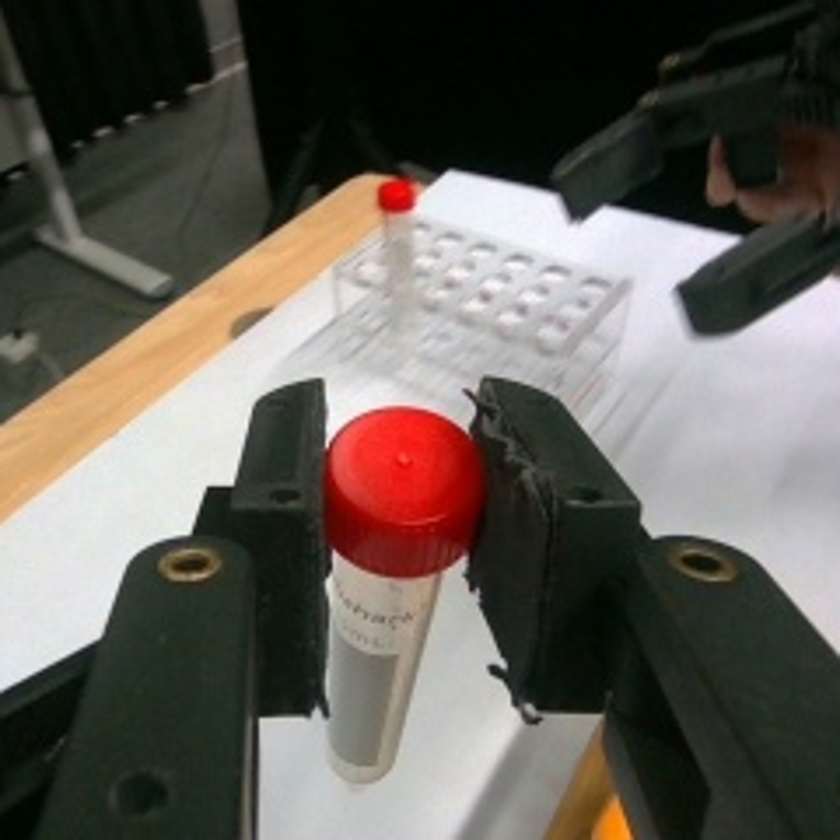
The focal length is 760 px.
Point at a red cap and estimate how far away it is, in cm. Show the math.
Position in the image: (404, 470)
Edges: (404, 407), (404, 575)
Span in the image = 575 - 407 = 168 px
Physical span: about 2.0 cm
Depth = focal length * physical span / span in the image = 760 * 2.0 / 168 = 9.0 cm
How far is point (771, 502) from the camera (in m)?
0.389
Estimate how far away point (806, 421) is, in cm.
42.5
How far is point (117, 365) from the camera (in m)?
0.561
